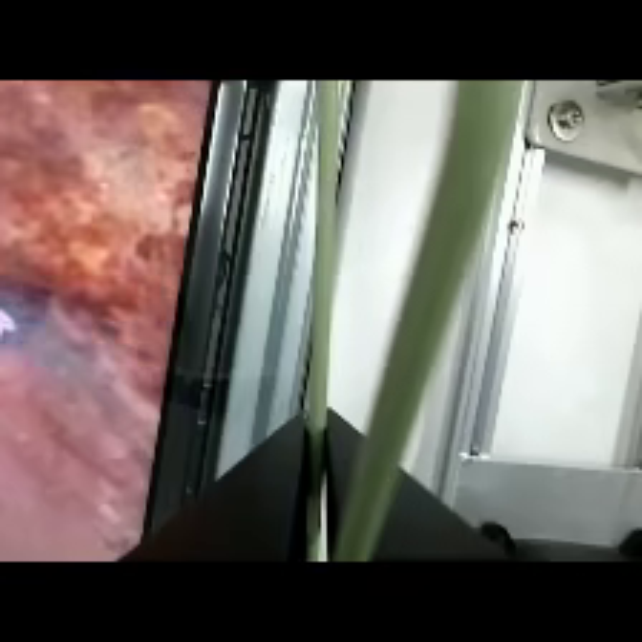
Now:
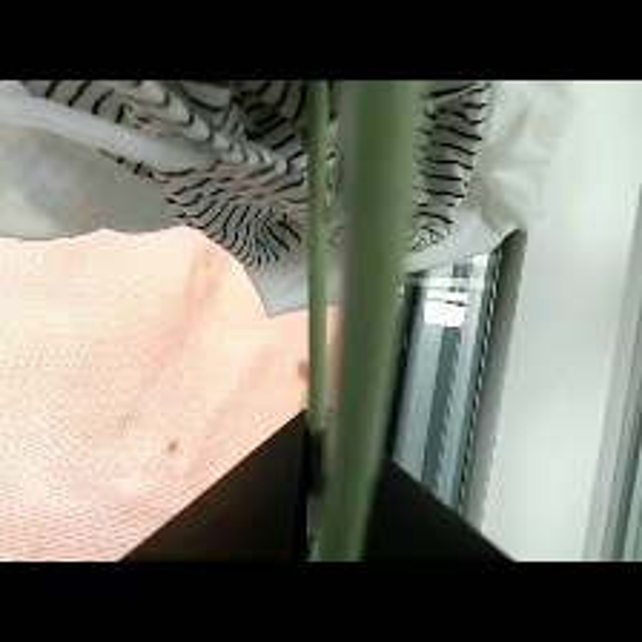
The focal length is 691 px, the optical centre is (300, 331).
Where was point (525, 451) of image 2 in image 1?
[386, 204]
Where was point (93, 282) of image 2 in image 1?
out of view
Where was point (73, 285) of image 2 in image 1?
out of view
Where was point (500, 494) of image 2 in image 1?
[359, 243]
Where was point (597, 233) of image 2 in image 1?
out of view
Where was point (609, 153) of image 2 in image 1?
out of view
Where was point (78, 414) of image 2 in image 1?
out of view
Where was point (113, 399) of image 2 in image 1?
out of view
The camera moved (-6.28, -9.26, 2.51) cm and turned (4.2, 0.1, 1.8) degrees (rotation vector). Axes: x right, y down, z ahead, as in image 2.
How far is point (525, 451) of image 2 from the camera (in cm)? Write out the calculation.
In image 1: (386, 204)
Lens distortion: small
With the camera's turn undone = (386, 204) rotated by (-4.2, -0.1, -1.8) degrees = (381, 253)
Disparity in y = 253 - 451 = -198 px
Pixels from centre = 253 - 331 = -78 px
Depth = (focal length × move down - pixels from centre × move ahead) / disparity = (691 × (-9.26) - (-78) × 2.51) / (-198) = (-6398.66 - (-195.78)) / (-198) = -6202.88 / (-198) = 31.3 cm
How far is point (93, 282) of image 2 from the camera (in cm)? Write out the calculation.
In image 1: out of view, so can't triangulate
Depth by eye ≈ 26.8 cm
